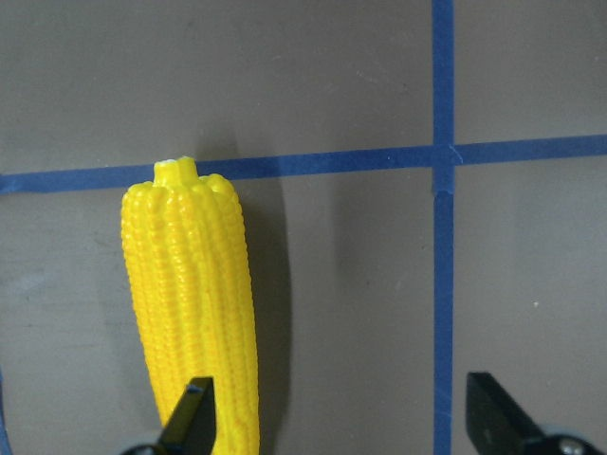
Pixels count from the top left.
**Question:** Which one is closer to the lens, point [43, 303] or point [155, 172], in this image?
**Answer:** point [155, 172]

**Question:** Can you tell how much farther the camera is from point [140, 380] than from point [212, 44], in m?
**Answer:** about 0.032 meters

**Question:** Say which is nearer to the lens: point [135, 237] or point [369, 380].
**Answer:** point [135, 237]

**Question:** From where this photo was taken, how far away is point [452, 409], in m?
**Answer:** about 0.234 meters

